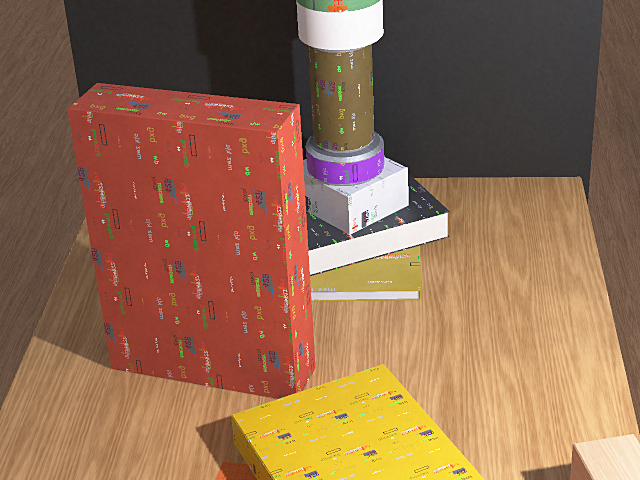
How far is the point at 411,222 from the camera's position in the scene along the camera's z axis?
4.462 feet

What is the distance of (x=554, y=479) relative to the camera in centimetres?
107.4

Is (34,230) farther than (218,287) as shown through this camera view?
Yes

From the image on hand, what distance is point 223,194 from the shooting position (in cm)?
107.9

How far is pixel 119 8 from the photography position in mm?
1447

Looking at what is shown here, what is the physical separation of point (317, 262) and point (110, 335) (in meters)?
0.25

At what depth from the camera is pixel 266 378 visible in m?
1.18

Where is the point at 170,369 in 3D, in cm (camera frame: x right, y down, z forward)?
(-14.5, 12.6, 121.0)

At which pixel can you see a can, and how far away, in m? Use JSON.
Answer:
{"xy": [345, 163], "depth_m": 1.316}

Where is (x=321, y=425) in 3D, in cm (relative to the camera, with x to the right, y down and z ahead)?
(0.1, 16.3, 109.6)

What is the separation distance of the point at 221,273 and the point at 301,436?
0.16 metres

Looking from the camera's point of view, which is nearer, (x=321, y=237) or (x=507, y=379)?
(x=507, y=379)

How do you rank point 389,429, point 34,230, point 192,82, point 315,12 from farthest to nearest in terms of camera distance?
point 34,230 > point 192,82 > point 315,12 > point 389,429

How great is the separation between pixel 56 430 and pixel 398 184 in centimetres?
45.7

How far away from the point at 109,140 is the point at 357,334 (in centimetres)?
33.9

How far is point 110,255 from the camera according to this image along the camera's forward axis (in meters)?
1.16

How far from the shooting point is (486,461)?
3.599 feet

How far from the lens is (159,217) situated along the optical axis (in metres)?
1.11
